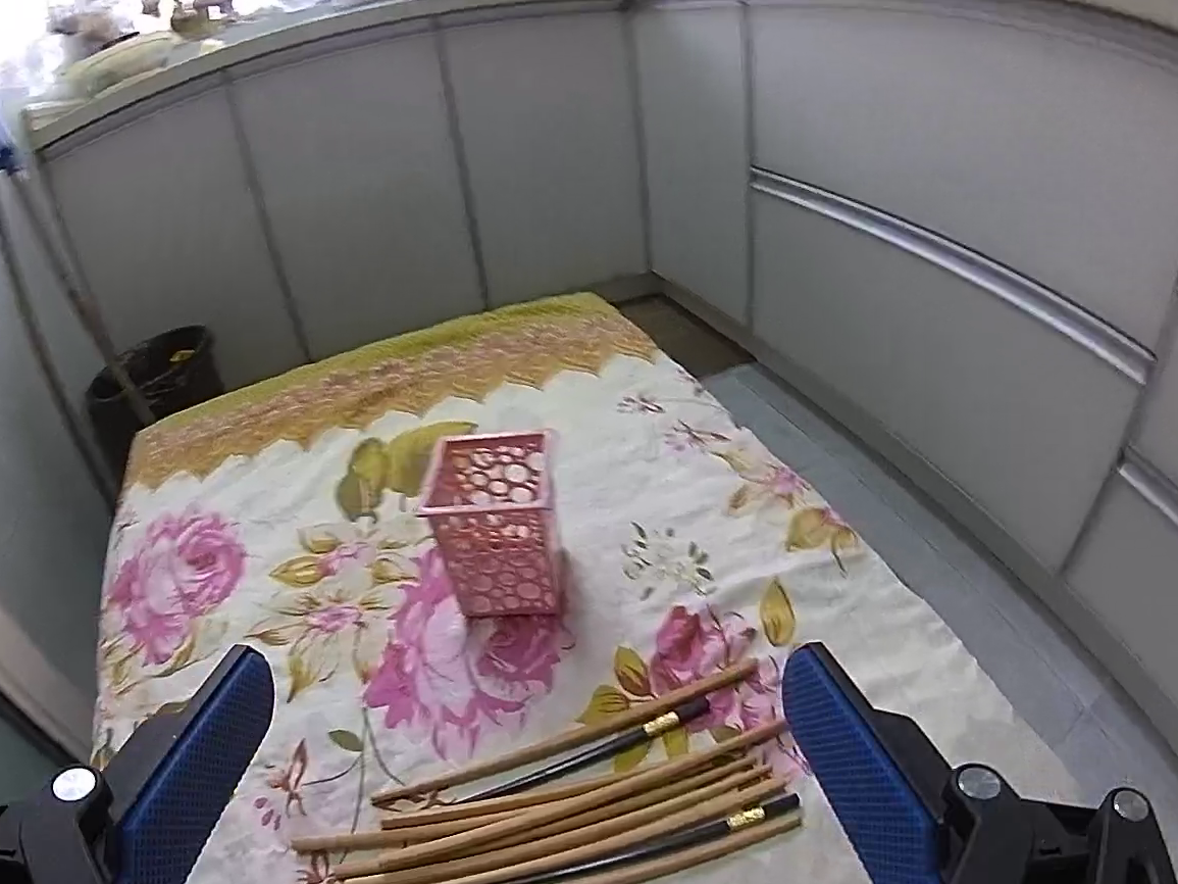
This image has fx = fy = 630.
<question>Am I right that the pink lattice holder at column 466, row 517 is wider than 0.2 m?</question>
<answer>no</answer>
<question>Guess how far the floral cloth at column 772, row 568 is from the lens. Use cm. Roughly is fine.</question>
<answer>roughly 41 cm</answer>
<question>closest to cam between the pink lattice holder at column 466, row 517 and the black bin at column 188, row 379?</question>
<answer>the pink lattice holder</answer>
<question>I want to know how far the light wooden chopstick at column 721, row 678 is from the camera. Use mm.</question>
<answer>roughly 346 mm</answer>
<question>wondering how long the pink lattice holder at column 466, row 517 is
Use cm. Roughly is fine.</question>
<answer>roughly 12 cm</answer>
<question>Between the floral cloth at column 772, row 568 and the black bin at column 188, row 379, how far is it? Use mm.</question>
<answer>roughly 892 mm</answer>
